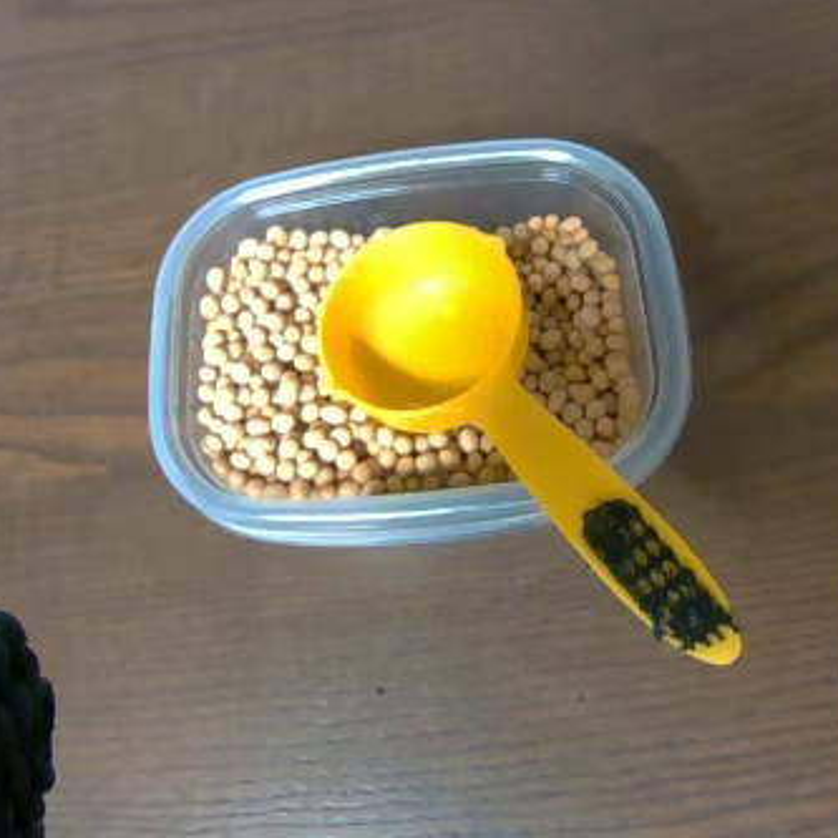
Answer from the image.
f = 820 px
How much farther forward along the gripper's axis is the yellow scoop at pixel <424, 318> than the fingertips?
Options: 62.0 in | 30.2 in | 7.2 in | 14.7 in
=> 7.2 in
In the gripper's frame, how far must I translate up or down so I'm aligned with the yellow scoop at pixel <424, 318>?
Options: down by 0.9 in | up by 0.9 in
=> down by 0.9 in
